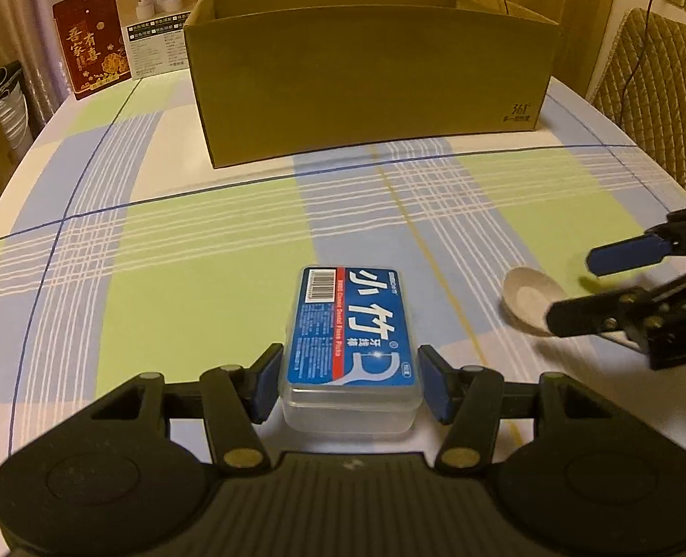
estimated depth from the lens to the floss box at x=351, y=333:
0.135 m.
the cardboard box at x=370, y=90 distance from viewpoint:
0.257 m.
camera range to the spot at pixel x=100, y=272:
0.214 m.
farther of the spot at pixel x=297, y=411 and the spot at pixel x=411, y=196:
The spot at pixel x=411, y=196.
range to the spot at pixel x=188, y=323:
0.195 m.
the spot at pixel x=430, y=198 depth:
0.261 m.
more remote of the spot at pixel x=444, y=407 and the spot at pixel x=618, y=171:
The spot at pixel x=618, y=171.
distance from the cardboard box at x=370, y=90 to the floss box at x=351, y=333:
0.204 m.
